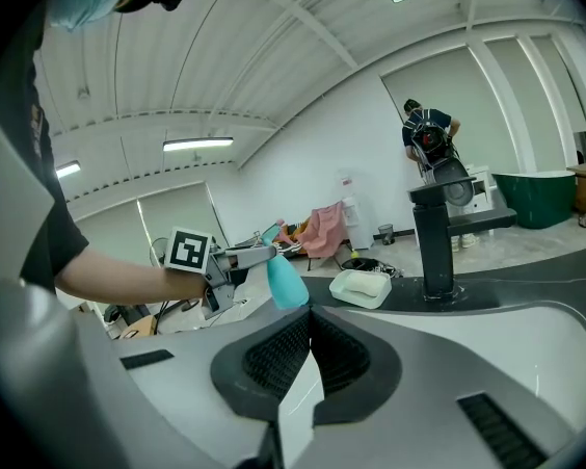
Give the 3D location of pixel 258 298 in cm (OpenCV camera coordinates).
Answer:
(-51.6, 93.6, 219.3)

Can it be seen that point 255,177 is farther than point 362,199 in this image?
Yes

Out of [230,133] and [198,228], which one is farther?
[198,228]

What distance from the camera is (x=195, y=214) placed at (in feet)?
12.174

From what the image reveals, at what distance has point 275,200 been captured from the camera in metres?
3.889

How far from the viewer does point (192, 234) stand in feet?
0.793

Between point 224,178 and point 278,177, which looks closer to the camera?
point 278,177

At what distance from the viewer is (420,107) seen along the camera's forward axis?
1.085 m

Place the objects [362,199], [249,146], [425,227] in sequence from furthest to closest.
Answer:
[249,146]
[362,199]
[425,227]

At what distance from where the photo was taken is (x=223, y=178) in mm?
4154

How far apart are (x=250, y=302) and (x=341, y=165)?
2.641 metres

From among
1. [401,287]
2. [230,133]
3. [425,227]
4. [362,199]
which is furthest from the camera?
[230,133]

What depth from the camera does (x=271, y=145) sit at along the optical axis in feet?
11.117

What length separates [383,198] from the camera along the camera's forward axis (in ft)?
7.238

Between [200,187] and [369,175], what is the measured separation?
4030 mm

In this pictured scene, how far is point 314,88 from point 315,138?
2.968 feet

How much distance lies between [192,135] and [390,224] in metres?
3.837

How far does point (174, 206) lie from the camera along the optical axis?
3.354m

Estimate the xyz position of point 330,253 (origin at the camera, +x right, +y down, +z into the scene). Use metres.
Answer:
(0.510, 0.256, 2.062)

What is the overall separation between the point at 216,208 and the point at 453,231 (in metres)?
4.519

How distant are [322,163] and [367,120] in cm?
109.6

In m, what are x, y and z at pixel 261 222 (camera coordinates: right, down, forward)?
(-0.938, -0.363, 4.594)

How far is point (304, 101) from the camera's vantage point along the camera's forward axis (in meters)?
2.293
